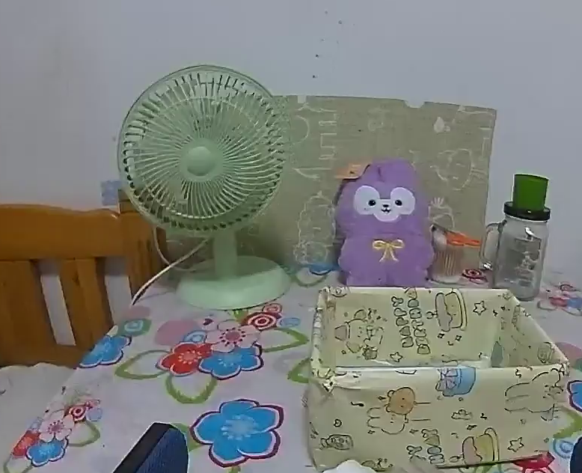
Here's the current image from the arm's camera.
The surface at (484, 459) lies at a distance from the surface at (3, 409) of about 66.7 centimeters.
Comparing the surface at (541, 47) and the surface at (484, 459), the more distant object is the surface at (541, 47).
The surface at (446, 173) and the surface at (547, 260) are 26.0 centimeters apart.
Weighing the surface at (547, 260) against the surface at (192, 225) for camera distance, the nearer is the surface at (192, 225).
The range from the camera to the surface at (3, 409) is 57.5 centimeters.
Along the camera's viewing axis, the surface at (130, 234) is 78.0 centimeters out.
